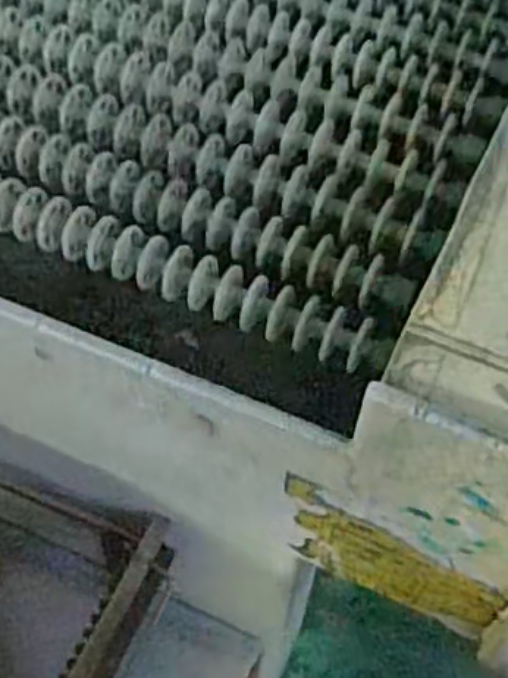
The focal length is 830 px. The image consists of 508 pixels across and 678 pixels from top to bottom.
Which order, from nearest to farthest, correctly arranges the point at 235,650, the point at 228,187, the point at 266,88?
1. the point at 228,187
2. the point at 266,88
3. the point at 235,650

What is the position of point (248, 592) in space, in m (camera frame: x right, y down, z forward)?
(-0.005, 0.293, 0.928)

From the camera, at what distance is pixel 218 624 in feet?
3.011

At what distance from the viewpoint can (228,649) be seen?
2.963ft

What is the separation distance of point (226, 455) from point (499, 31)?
0.470 metres

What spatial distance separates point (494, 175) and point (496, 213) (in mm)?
33

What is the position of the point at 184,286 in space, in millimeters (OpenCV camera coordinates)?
(-49, -34, 600)

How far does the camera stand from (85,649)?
26.21 inches

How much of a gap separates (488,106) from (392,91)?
0.080 metres

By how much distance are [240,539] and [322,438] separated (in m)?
0.225

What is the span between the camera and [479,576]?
1.794 ft

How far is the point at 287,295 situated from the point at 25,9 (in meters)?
0.371

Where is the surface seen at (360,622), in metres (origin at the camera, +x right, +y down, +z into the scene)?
(0.191, 0.510, 1.431)

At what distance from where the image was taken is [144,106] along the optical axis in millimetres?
690

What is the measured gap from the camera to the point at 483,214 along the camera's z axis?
1.790ft

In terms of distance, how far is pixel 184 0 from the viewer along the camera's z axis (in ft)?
2.530

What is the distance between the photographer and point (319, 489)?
0.558m

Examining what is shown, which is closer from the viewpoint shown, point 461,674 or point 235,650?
point 235,650

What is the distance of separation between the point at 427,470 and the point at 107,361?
21.8 cm

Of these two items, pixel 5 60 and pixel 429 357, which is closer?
pixel 429 357

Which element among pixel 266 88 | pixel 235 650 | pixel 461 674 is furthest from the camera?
pixel 461 674

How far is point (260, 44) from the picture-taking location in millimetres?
746
